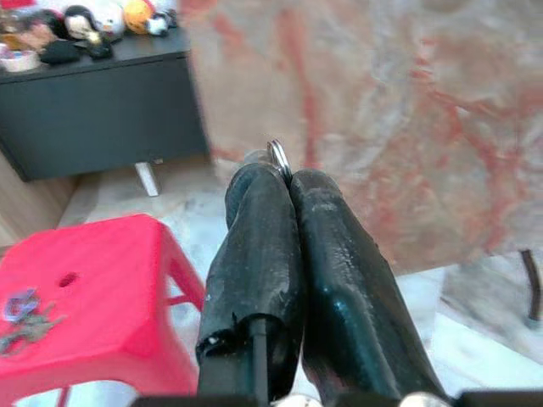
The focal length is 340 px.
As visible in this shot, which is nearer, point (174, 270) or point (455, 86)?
point (455, 86)

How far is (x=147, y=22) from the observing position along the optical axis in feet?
3.814

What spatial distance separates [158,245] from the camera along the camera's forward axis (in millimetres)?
556

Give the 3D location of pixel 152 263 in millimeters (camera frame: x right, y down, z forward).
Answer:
(-177, 102, 516)

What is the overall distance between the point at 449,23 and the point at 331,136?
0.661 feet

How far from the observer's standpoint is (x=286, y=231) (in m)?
0.061

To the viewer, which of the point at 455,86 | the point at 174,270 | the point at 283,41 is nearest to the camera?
the point at 283,41

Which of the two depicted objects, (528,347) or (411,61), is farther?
(528,347)

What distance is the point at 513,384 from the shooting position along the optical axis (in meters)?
0.740

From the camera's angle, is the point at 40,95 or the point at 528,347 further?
the point at 40,95

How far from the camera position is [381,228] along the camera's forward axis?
0.615m

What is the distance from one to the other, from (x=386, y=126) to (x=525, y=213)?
15.90 inches

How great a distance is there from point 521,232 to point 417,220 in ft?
0.884

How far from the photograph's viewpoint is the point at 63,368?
411 millimetres

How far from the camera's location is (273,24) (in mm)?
392

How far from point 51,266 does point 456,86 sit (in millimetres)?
662

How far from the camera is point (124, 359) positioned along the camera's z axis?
0.423 m

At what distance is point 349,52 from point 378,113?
3.93 inches

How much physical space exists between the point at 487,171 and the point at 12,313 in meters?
0.761

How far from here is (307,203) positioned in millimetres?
71

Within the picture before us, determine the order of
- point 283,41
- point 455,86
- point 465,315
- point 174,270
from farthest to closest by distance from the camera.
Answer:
point 465,315
point 174,270
point 455,86
point 283,41

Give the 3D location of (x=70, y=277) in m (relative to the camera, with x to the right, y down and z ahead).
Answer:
(-0.294, 0.121, 0.502)

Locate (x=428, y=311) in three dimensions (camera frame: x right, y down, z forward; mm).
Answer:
(426, 306, 886)
